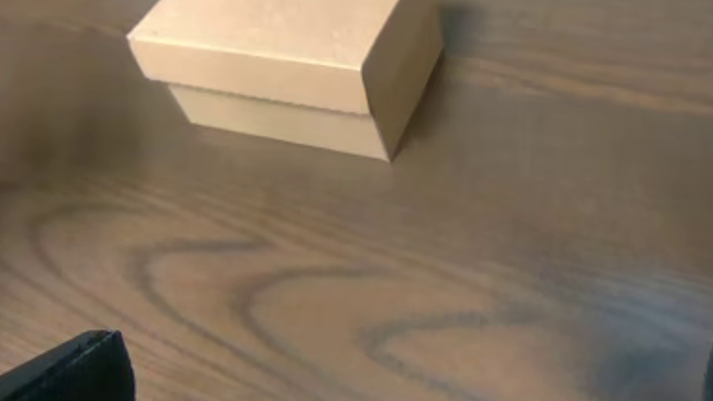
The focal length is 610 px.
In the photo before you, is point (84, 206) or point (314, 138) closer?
point (314, 138)

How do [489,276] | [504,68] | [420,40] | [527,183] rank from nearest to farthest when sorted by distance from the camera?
[489,276] < [527,183] < [420,40] < [504,68]

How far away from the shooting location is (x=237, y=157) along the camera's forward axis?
1.655 ft

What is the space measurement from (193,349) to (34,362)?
1.126ft

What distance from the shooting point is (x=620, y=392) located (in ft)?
1.086

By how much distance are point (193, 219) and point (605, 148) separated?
0.313m

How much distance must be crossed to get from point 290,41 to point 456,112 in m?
0.146

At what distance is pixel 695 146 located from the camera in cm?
40.5

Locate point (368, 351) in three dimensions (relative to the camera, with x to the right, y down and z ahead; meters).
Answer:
(0.009, 0.092, 0.382)

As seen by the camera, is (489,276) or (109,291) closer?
(489,276)

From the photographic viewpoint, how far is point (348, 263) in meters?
0.422

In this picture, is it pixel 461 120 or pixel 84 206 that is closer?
pixel 461 120

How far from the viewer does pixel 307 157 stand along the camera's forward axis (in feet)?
1.597

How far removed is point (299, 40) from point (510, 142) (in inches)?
6.76

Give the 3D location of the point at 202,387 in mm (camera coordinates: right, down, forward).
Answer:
(-94, 115, 398)

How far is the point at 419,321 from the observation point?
15.15 inches

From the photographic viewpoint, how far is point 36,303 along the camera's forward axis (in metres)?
0.468

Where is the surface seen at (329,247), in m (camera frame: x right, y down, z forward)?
(-0.018, 0.032, 0.434)

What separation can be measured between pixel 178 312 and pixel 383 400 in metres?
0.159

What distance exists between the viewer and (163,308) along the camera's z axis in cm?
43.8

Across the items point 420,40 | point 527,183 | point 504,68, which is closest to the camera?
point 527,183

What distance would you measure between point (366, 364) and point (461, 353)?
58mm

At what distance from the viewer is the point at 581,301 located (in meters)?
0.365
